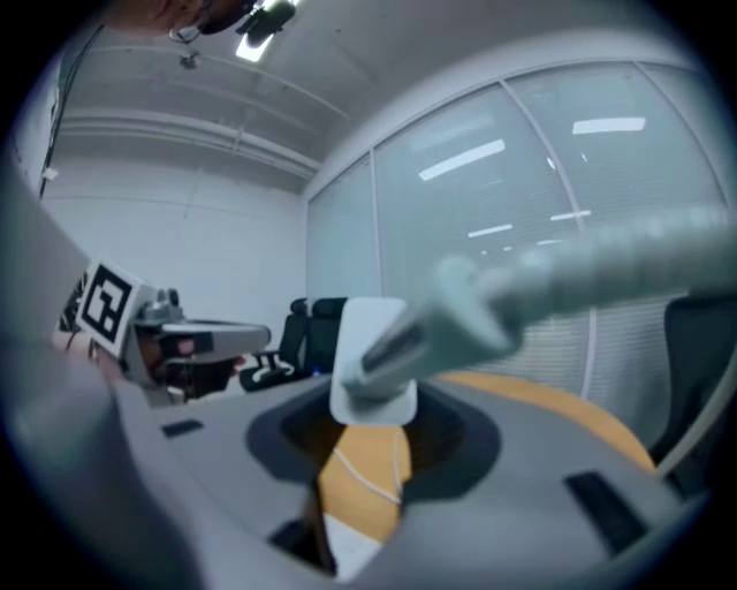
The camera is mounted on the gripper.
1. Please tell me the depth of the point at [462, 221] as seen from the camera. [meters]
0.79
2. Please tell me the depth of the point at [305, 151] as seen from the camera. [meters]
2.02
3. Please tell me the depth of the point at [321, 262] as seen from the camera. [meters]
1.68
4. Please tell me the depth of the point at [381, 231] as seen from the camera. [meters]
1.15
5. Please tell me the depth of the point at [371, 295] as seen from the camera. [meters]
1.21
